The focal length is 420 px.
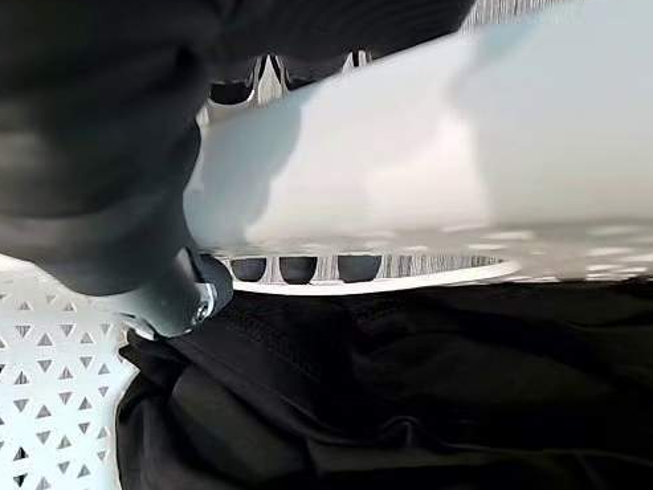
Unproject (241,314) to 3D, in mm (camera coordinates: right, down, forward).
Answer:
(-34, 28, 165)

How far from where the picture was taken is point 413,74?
65mm

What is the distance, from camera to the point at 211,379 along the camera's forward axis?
0.16 metres

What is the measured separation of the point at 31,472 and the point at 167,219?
15.8 centimetres

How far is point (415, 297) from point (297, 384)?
2.34 inches

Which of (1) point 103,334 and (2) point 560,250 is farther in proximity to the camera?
(1) point 103,334

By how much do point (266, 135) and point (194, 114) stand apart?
0.73 inches

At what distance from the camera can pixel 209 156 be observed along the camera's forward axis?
0.09m

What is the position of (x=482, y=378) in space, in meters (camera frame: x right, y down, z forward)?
(0.055, 0.048, 0.156)

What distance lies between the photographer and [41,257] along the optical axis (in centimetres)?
6.0

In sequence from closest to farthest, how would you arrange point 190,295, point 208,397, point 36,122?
point 36,122 → point 190,295 → point 208,397

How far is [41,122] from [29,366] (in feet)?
0.50

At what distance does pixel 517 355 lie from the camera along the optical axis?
15.5cm

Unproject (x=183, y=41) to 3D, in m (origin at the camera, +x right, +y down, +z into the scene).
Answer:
(-0.018, -0.025, 0.052)

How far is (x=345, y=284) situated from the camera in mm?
122

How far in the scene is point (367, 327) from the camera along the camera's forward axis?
175mm

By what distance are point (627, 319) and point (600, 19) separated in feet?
0.41

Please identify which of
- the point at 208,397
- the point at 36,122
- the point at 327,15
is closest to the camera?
the point at 36,122

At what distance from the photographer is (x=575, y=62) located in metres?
0.06

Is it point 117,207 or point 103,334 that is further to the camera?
point 103,334

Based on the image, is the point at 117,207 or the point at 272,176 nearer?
the point at 117,207

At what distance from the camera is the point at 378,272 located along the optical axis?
105 mm

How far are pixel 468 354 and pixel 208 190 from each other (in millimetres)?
116
